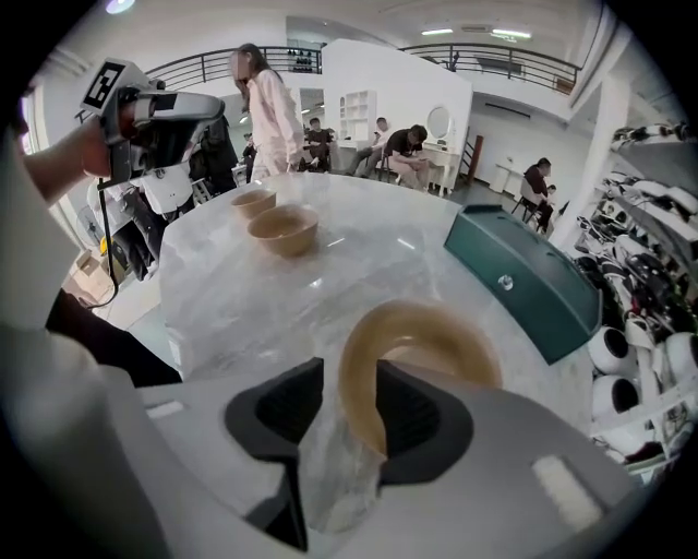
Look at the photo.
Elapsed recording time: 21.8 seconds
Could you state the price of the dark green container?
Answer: The price of the dark green container cannot be determined from the photo.
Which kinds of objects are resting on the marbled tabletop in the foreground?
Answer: Tan bowls and a dark green box.
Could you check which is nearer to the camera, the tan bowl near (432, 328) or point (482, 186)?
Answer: the tan bowl near (432, 328)
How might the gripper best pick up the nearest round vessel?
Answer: Grasp its rim gently and keep it level.
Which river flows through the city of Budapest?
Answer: The Danube flows through Budapest.
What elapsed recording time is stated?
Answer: The stated elapsed recording time is 21.8 seconds.
